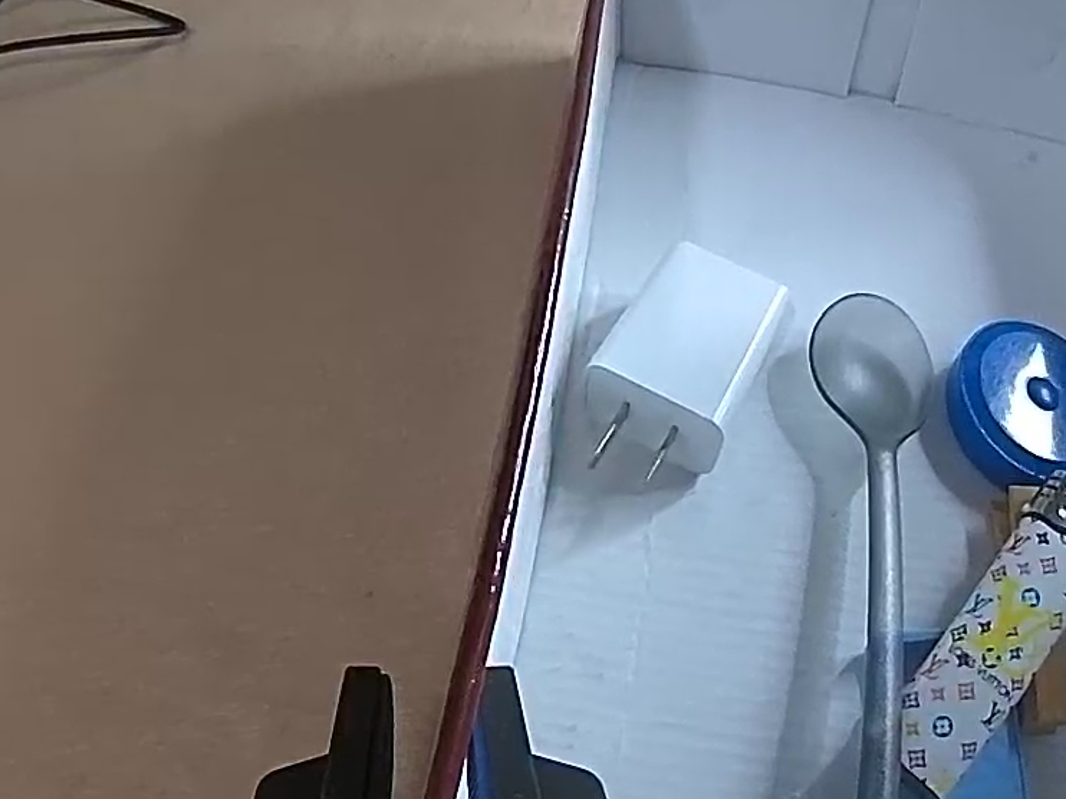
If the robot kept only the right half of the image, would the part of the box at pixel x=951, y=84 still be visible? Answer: yes
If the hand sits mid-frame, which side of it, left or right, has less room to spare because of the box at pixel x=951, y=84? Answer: right
